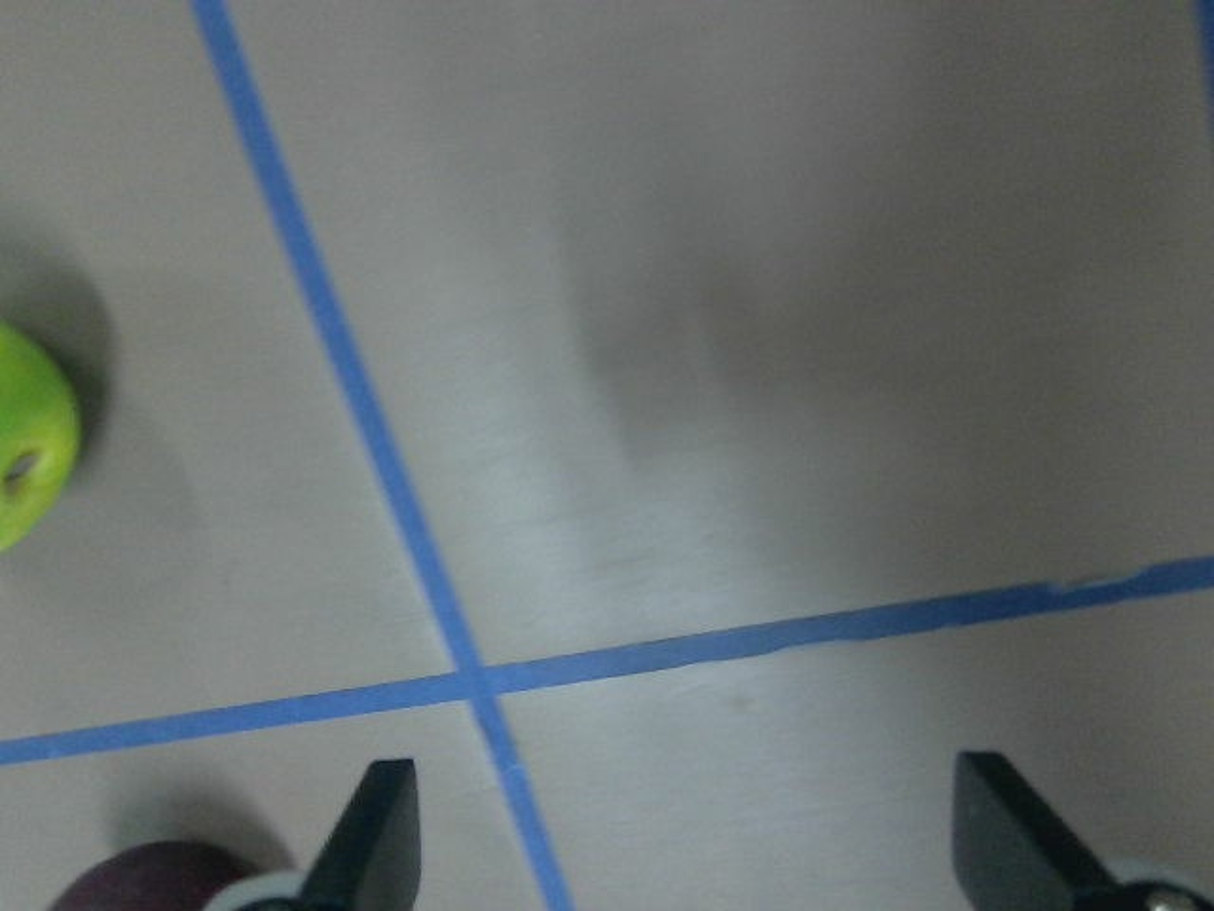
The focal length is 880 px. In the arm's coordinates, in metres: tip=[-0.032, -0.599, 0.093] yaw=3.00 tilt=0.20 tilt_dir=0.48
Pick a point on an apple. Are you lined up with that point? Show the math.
Apple: at (40, 416)
Going straight down, the gripper lands at: (712, 575)
Gap right in the picture ≈ -0.197 m
Gap up in the picture ≈ 0.049 m
Picture right, in the arm's axes = (cos(yaw), sin(yaw)) = (cos(3.00), sin(3.00)) = (-0.990, 0.141)
Picture up, in the arm's axes = (-sin(yaw), cos(yaw)) = (-0.141, -0.990)
Move = gap right × picture right + gap up × picture up = -0.197 × (-0.990, 0.141) + 0.049 × (-0.141, -0.990) = (0.188, -0.076) m
New position = tip + move = (-0.032, -0.599) + (0.188, -0.076) = (0.156, -0.675) m
Length of the move = √(0.188² + (-0.076)²) = 0.203 m
Lined up (within 0.02 m)? 0.203 ≥ 0.02, so no
